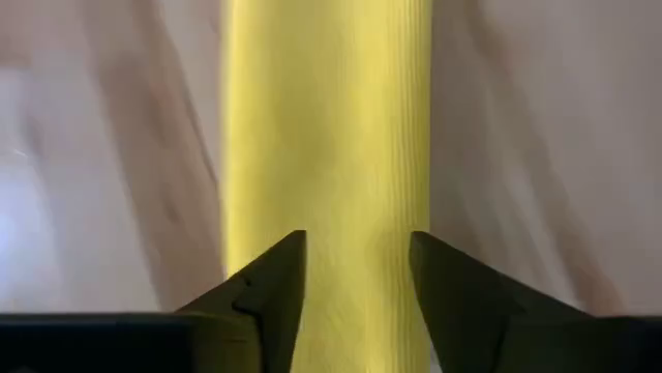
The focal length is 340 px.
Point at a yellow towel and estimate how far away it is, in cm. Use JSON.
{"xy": [327, 74], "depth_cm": 14.6}
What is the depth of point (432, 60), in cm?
15.3
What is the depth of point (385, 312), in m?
0.134
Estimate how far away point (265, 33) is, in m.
0.150
